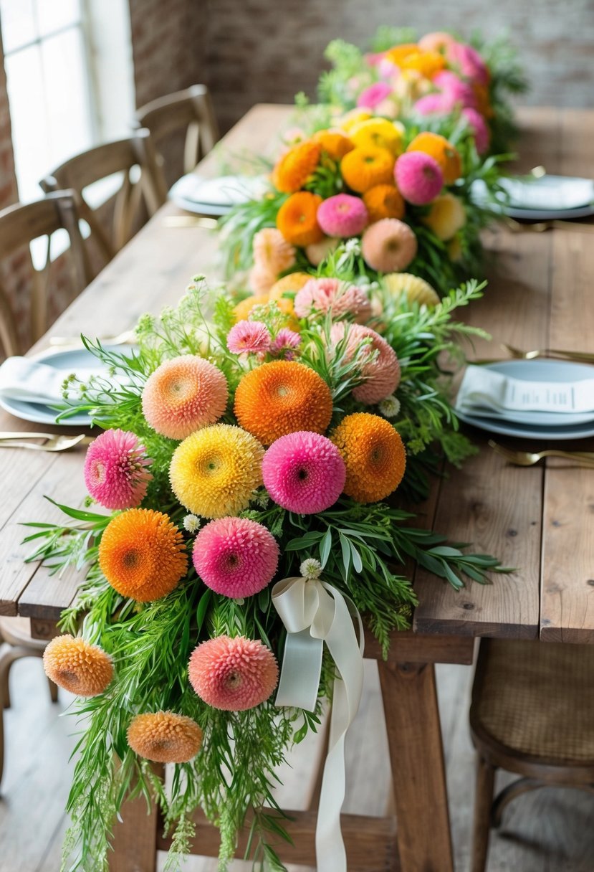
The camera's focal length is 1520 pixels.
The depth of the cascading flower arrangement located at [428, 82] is three hundred fifty-nine centimetres.
